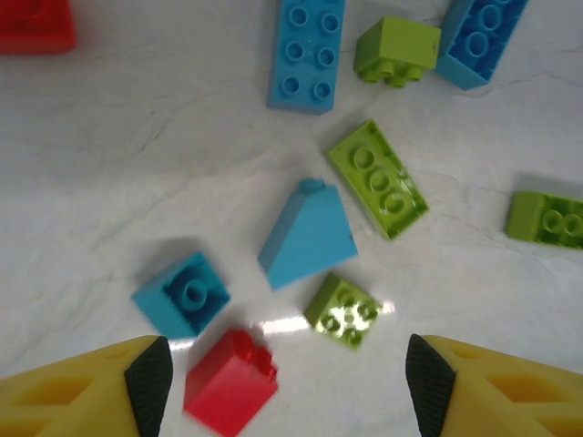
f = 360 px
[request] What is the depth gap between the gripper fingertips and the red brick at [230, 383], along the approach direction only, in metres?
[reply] 0.055
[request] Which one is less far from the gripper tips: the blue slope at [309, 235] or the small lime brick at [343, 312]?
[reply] blue slope
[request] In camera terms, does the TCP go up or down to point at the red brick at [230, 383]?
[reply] down
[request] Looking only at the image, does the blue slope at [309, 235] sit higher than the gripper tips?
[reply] yes
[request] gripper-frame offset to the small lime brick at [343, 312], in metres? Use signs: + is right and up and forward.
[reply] 0.031, -0.061, 0.087
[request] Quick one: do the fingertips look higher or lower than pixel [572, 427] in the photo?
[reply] higher
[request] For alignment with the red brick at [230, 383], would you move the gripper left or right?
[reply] left
